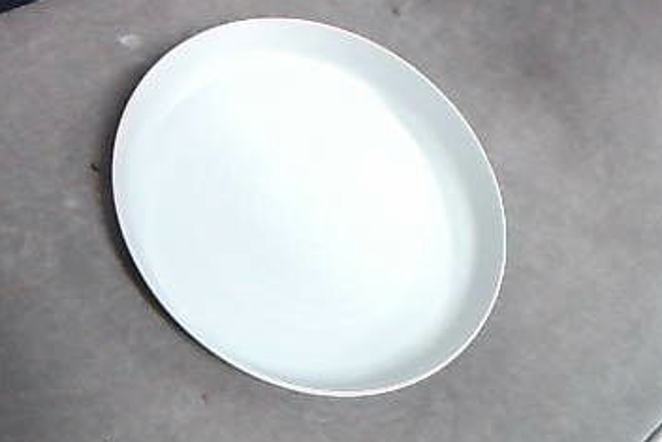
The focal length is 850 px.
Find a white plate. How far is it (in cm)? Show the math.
Position in the image: (311, 211)
Opposite edges: (162, 59), (457, 354)
Apparent size = √((457 - 162)² + (354 - 59)²) = 417 px
Actual size ≈ 18.8 cm
Depth = focal length × actual size / apparent size = 850 × 18.8 / 417 = 38.3 cm
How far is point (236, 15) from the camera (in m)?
0.423
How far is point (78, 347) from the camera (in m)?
0.343
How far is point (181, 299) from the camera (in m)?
0.358
